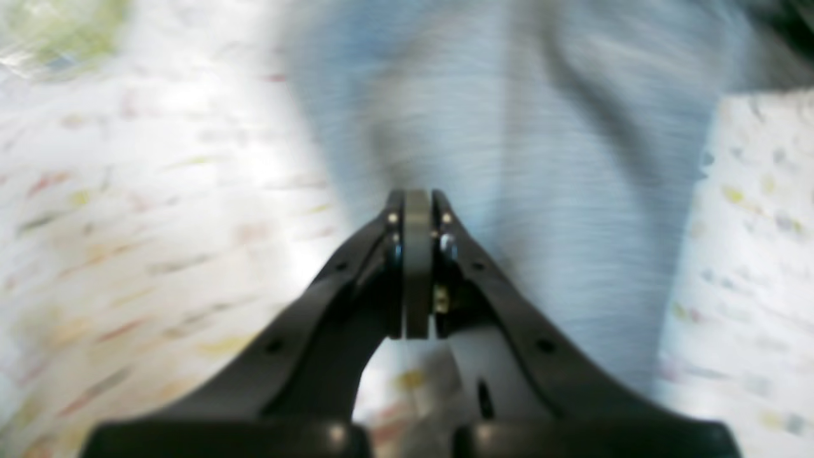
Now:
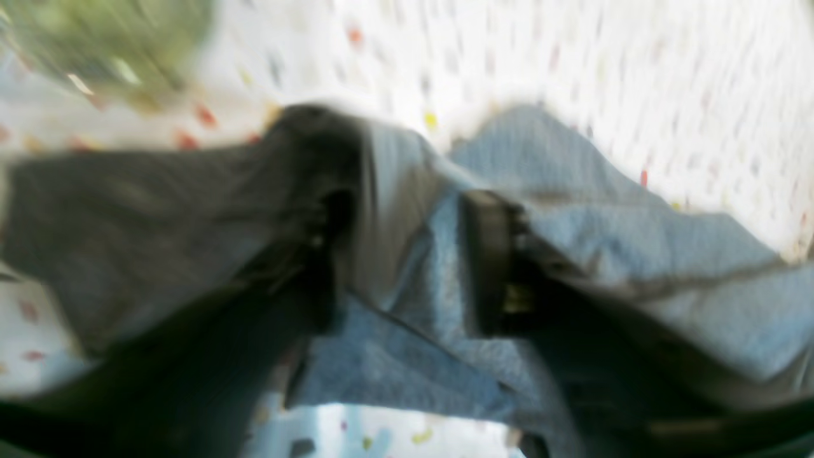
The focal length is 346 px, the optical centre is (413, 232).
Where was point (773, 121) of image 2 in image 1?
out of view
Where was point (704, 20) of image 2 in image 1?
out of view
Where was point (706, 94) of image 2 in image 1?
out of view
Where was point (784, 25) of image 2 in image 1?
out of view
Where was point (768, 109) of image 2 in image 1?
out of view
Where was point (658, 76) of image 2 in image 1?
out of view
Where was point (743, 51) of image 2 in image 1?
out of view
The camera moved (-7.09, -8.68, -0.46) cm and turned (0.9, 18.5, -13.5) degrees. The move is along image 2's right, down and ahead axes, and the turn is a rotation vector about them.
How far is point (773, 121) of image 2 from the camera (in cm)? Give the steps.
Match in image 1: out of view, so can't triangulate
Depth ≈ 34.4 cm
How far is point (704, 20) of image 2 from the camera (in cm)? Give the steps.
Match in image 1: out of view, so can't triangulate
Depth ≈ 32.9 cm
